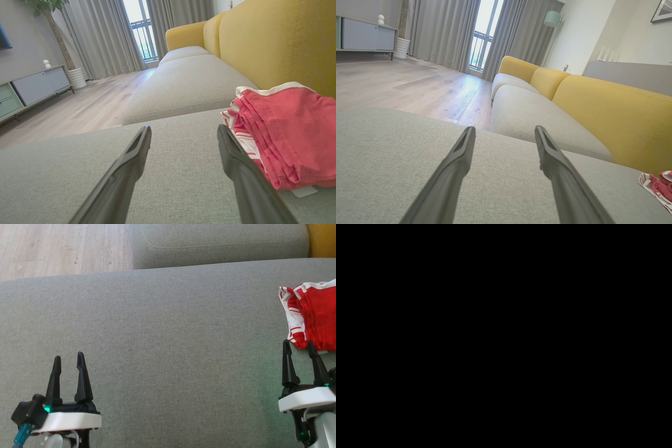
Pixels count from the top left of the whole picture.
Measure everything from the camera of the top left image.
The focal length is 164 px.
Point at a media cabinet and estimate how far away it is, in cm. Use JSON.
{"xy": [18, 90], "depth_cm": 183.4}
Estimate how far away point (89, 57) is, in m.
3.507
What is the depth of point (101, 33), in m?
3.323
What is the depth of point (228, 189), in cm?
20.5
